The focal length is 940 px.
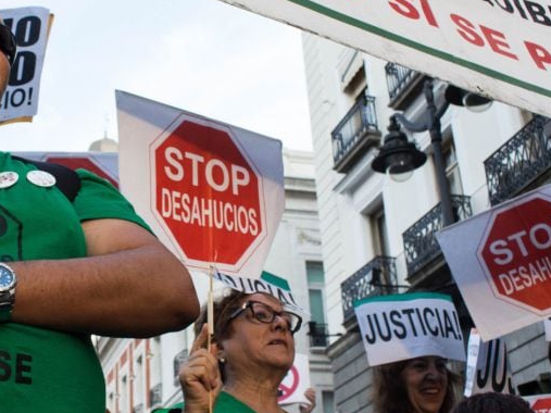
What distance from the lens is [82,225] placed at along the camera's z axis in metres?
1.79

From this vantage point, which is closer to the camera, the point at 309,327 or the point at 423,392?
the point at 423,392

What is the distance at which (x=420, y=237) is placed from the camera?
18737 millimetres

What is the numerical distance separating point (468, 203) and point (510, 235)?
12.5 metres

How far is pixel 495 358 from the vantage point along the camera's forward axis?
22.3 feet

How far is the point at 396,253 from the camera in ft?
67.6

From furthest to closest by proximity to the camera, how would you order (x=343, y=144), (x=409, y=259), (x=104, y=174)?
(x=343, y=144) > (x=409, y=259) > (x=104, y=174)

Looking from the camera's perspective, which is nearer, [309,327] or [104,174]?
[104,174]

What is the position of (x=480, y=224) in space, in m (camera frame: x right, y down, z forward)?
(1.12, 0.10, 5.33)

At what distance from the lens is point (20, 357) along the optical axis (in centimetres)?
151

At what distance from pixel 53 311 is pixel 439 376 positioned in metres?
3.26

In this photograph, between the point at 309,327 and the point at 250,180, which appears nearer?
the point at 250,180

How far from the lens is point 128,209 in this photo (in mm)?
1903

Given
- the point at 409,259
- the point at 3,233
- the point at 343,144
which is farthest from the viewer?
the point at 343,144

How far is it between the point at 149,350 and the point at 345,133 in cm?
1876

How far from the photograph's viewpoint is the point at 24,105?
5.35 m

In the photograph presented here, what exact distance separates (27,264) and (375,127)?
2022 cm

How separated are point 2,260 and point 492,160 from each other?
1559 centimetres

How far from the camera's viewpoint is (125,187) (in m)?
3.65

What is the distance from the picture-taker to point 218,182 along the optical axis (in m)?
4.01

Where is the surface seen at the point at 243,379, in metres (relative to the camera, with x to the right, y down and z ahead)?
(-0.12, 0.64, 3.49)

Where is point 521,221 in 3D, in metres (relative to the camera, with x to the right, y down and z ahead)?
(1.33, 0.08, 5.30)

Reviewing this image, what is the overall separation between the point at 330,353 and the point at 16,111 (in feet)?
59.6
